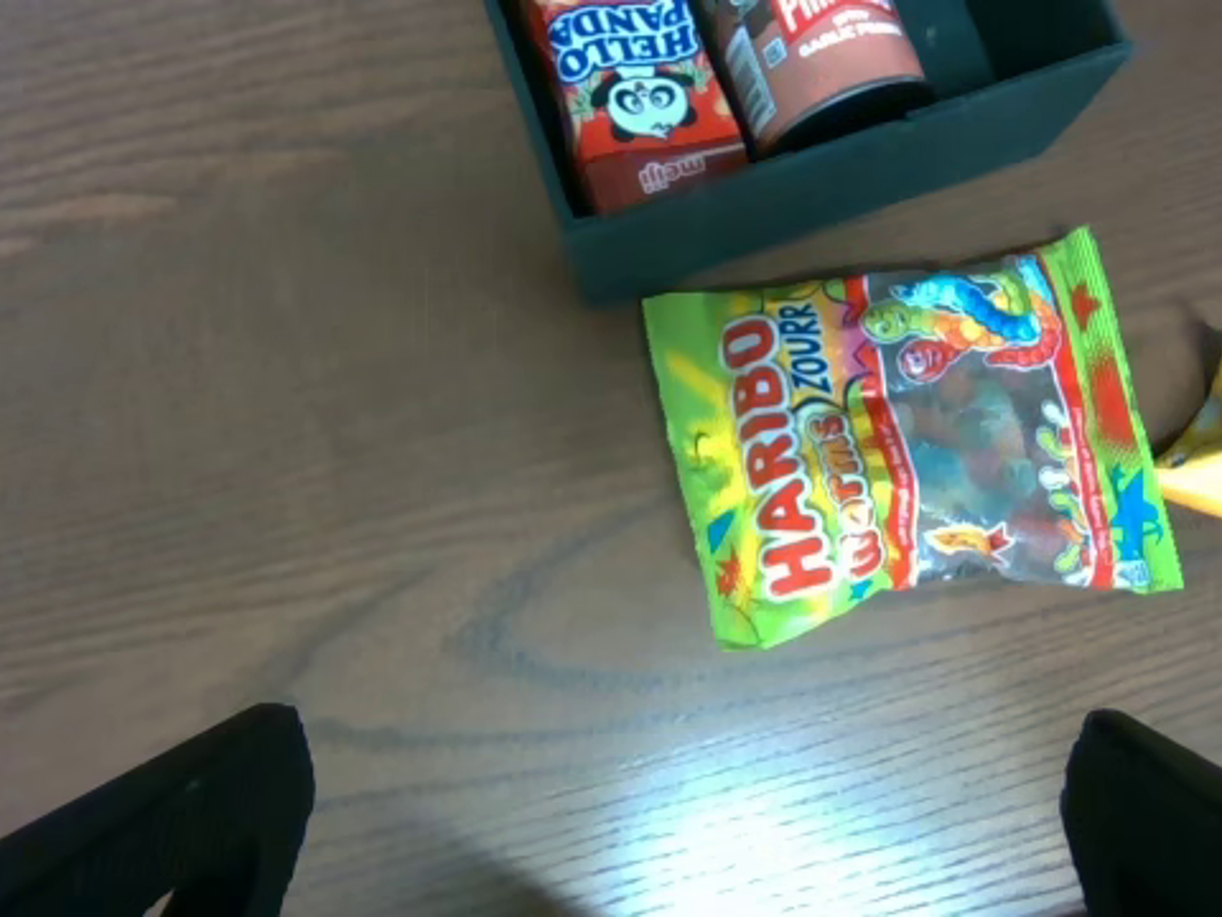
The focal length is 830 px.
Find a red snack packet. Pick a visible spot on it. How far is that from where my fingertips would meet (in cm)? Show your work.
Where the fingertips would meet: at (674, 752), depth: about 9.5 cm
Red snack packet: at (655, 131), depth: about 29.6 cm
Forward = object depth - fingertip depth = 29.6 - 9.5 = 20.1 cm
Right of the fingertips: about -0.9 cm
Down from the fingertips: about -15.1 cm
Total distance = sqrt(forward^2 + right^2 + down^2) = sqrt(20.1^2 + (-0.9)^2 + (-15.1)^2) = 25.2 cm
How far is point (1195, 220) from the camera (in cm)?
34.4
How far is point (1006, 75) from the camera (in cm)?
34.1
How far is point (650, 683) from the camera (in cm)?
32.4
